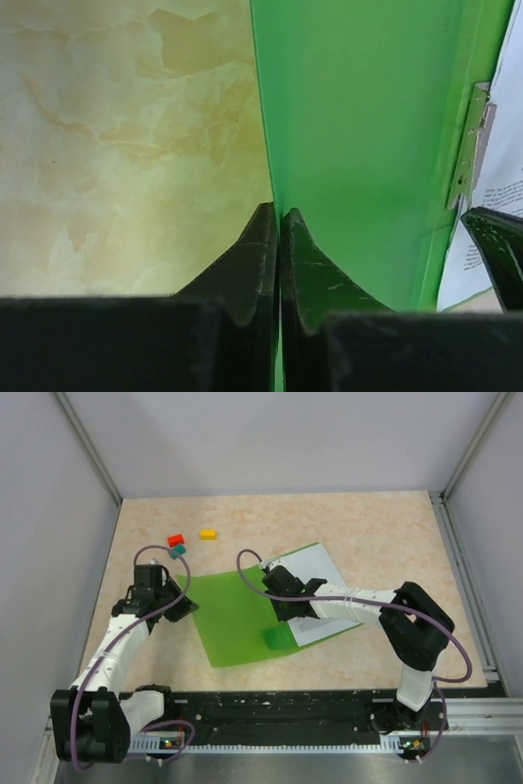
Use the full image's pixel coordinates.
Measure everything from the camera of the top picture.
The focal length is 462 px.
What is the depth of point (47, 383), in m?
0.03
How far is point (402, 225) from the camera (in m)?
0.33
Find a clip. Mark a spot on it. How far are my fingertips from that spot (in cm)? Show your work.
Where the fingertips would meet: at (277, 219), depth ≈ 14.9 cm
Clip: at (469, 145), depth ≈ 33.0 cm
Forward = object depth − fingertip depth = 33.0 − 14.9 = 18.1 cm
Right of the fingertips ≈ 13.8 cm
Down from the fingertips ≈ -3.0 cm
Total distance = √(forward² + right² + down²) = √(18.1² + 13.8² + (-3.0)²) = 23.0 cm
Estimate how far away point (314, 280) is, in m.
0.09
